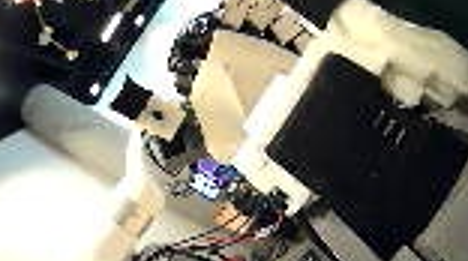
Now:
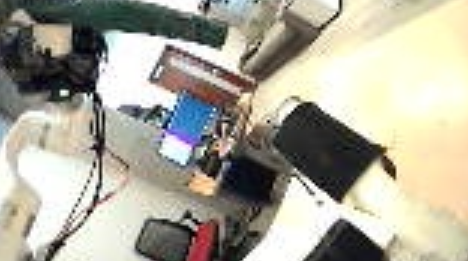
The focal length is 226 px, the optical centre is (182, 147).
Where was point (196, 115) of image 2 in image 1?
hidden
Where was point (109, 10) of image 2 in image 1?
moved
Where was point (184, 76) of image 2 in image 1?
hidden
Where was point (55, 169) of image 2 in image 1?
[84, 194]
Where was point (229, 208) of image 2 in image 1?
[255, 244]
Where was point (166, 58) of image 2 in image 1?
hidden
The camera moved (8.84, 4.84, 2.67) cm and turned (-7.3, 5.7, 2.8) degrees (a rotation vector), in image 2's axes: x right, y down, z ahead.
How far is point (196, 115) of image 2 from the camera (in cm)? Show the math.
Match in image 1: hidden, so can't triangulate
Depth ≈ 208.7 cm
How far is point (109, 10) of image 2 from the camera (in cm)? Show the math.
Match in image 1: it moved, so can't triangulate
Depth ≈ 19.2 cm
